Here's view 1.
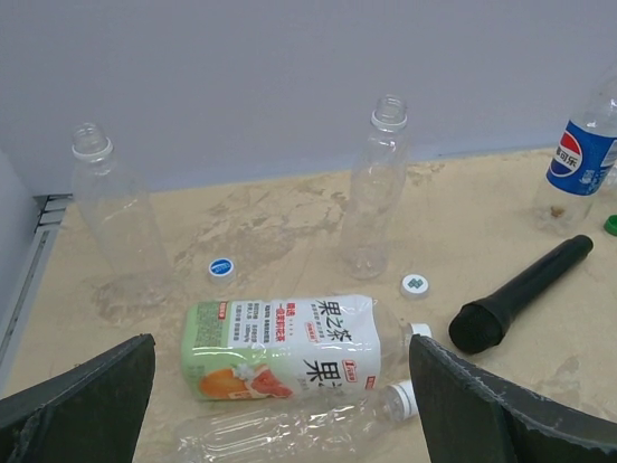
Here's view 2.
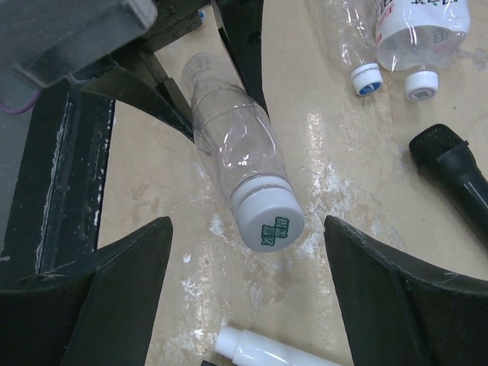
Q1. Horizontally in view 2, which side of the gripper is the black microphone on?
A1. Right

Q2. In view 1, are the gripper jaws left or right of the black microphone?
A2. Left

